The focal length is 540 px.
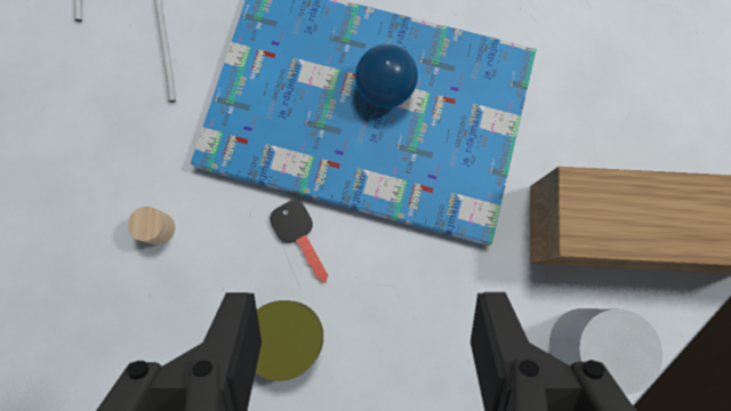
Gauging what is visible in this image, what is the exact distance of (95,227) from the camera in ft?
1.16

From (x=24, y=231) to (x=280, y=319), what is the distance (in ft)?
0.61

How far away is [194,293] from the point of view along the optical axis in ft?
1.14

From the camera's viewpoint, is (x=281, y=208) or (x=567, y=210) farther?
(x=281, y=208)

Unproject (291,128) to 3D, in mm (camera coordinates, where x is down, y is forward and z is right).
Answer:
(-51, 354, -49)

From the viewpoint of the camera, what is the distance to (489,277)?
349 mm

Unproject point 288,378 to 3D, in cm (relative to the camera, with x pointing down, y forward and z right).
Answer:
(10.0, 31.0, -4.5)

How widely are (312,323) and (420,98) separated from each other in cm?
16.2

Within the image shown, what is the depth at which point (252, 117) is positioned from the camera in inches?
14.01

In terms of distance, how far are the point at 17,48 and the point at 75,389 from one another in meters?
0.24

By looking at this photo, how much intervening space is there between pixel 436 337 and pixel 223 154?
0.597 feet

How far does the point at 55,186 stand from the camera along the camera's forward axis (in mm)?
359

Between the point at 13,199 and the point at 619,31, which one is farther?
the point at 619,31

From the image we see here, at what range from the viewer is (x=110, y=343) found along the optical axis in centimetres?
34.1

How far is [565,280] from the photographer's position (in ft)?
1.15

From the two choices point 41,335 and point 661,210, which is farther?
point 41,335

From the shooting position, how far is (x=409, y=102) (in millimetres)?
358
